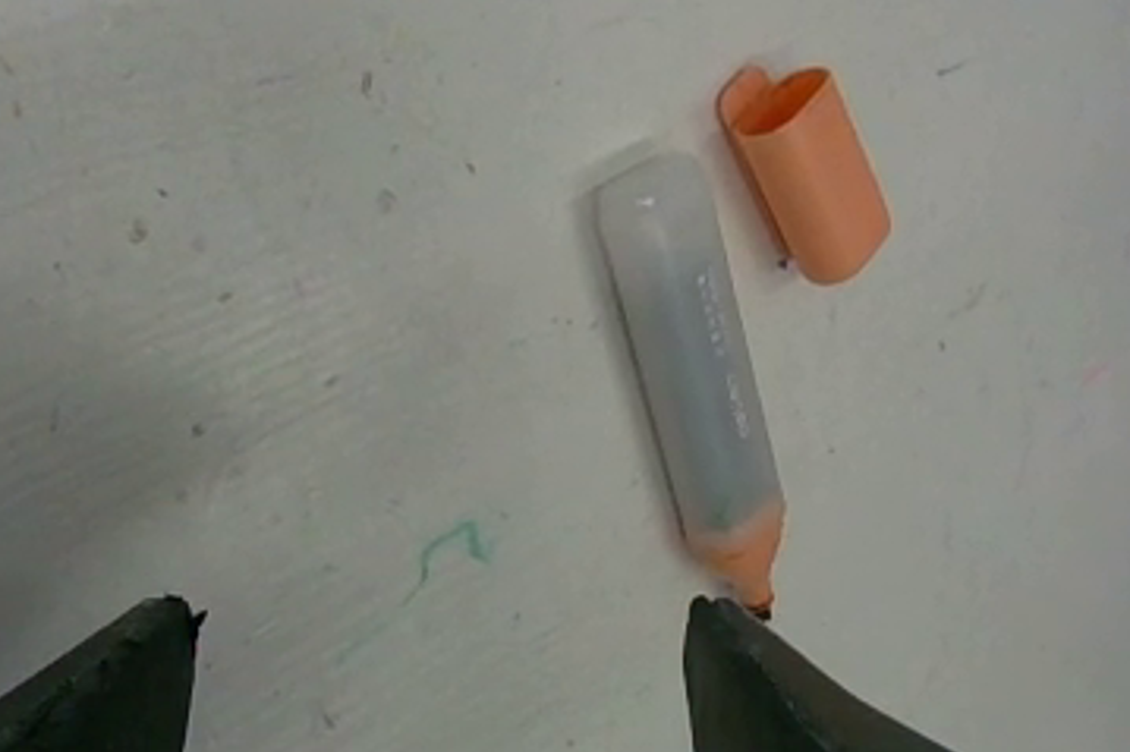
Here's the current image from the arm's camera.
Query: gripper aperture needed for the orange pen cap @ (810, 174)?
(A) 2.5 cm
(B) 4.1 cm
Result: A
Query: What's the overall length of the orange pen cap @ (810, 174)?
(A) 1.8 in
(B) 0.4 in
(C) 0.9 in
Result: A
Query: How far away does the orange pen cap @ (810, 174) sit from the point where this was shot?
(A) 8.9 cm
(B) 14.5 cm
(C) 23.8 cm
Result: C
